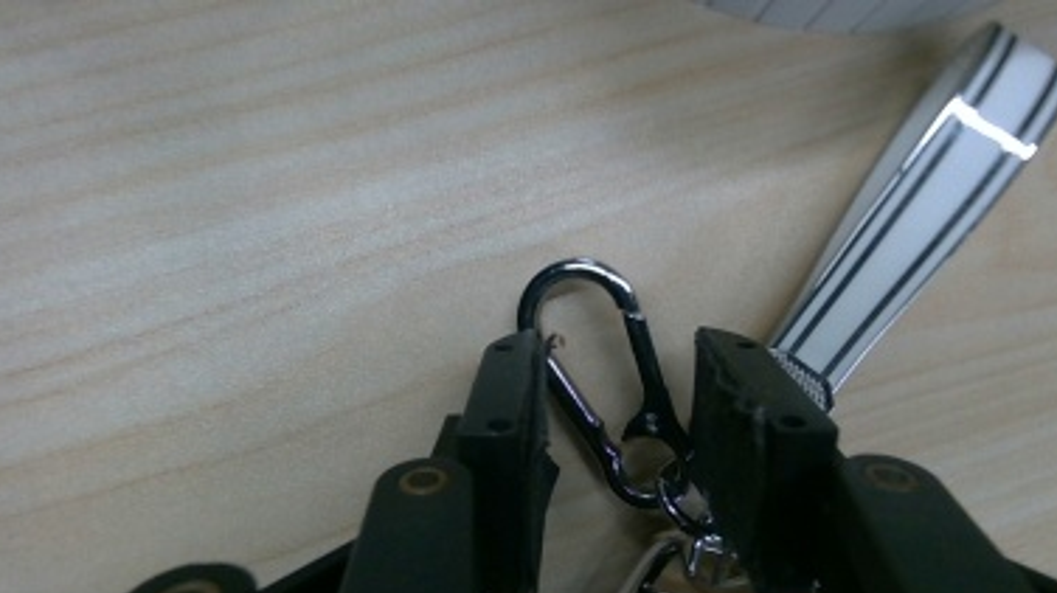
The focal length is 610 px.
Width across the grey striped strap, please.

2 cm.

If I'm looking through this camera, how far away is the grey striped strap?
Options: 6 cm | 10 cm

10 cm

Give me the depth of the black carabiner.
Options: 7 cm | 11 cm | 18 cm

11 cm

Let me check the distance from the black carabiner at column 594, row 369 to the grey striped strap at column 934, row 198.
Options: 7 cm | 4 cm

7 cm

What's the physical length of the grey striped strap?
Options: 11 cm | 6 cm

6 cm

